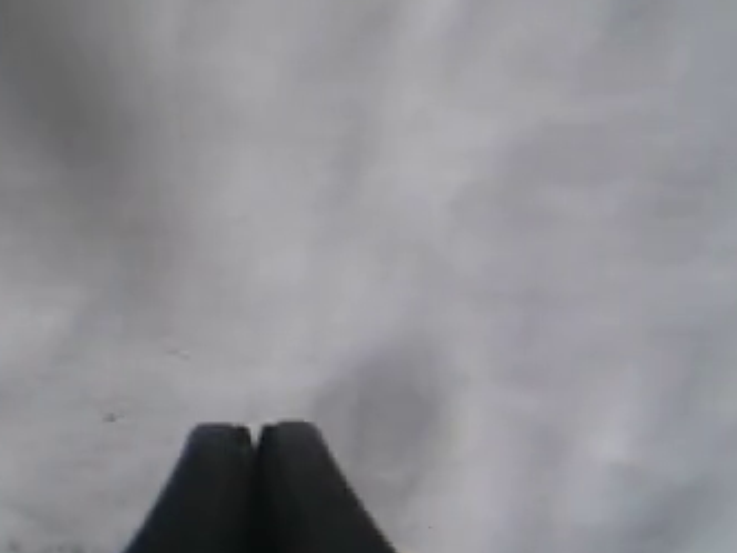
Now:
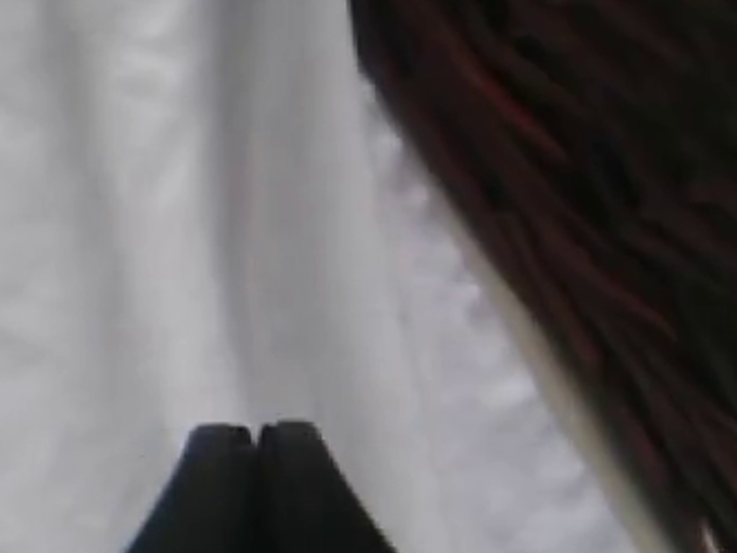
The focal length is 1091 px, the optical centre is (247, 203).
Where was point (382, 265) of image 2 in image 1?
out of view
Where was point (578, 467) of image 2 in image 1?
out of view
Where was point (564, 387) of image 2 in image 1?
out of view
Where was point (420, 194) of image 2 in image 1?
out of view
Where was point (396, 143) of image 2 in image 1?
out of view
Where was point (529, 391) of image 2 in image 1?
out of view
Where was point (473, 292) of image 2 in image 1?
out of view
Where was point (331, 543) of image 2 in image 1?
on the gripper
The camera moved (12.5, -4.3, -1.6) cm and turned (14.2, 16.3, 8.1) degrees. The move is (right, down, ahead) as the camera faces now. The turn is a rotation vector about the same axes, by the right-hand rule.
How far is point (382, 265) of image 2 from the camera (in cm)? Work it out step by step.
Same point in image 1: out of view, so can't triangulate
Depth ≈ 21.4 cm
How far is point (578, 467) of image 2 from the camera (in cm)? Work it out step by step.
Same point in image 1: out of view, so can't triangulate
Depth ≈ 22.1 cm
